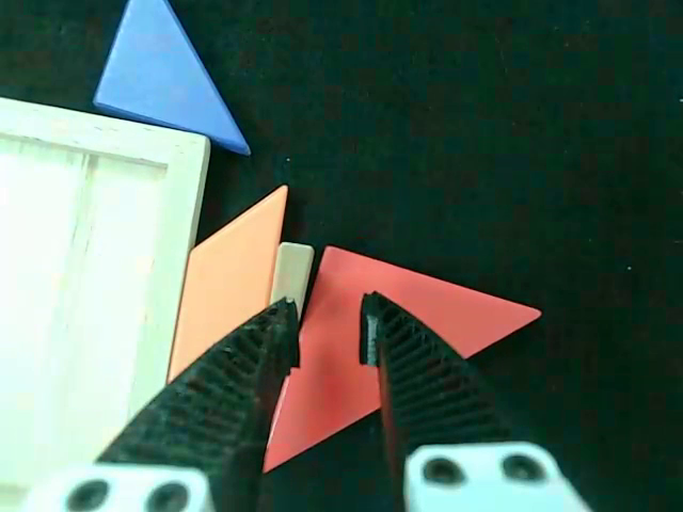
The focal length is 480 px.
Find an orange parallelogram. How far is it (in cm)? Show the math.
Position in the image: (229, 293)
Endpoints: (184, 276), (272, 291)
Span in pixels = sqrt((272 - 184)^2 + (291 - 276)^2) = 89 px
Real span ≈ 2.6 cm
Depth = focal length * real span / span in pixels = 480 * 2.6 / 89 = 14.0 cm
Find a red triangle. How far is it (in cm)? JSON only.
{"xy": [429, 303], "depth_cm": 14.7}
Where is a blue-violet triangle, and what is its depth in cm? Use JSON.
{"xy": [161, 75], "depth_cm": 14.4}
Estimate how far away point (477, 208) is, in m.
0.153
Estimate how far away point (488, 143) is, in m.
0.156
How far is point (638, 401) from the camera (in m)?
0.151
